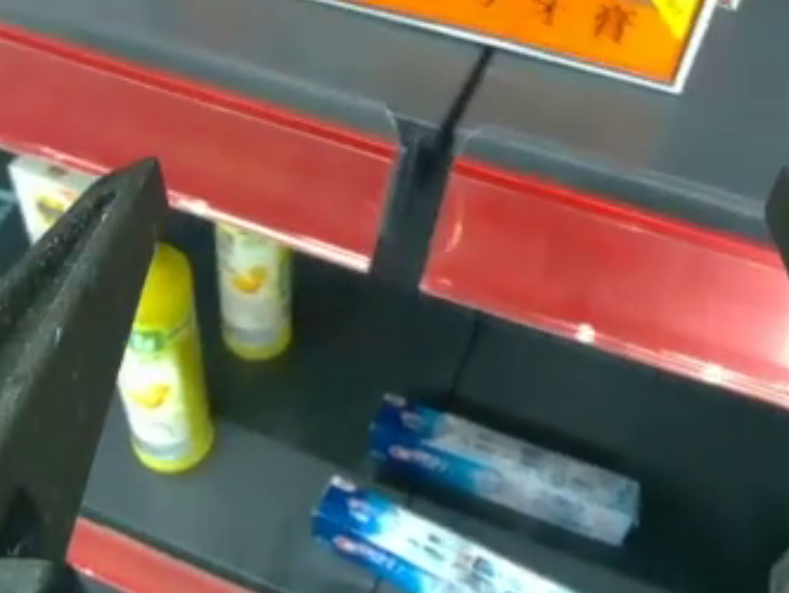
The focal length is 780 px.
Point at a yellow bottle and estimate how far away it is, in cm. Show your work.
Position in the image: (259, 345)
Edge pixels: (219, 291), (290, 291)
Size in pixels = 290 - 219 = 71 px
True size ≈ 5.4 cm
Distance = focal length · true size / size in pixels = 780 · 5.4 / 71 = 59.3 cm
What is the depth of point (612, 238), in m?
0.217
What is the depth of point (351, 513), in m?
0.538
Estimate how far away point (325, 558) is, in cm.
55.1
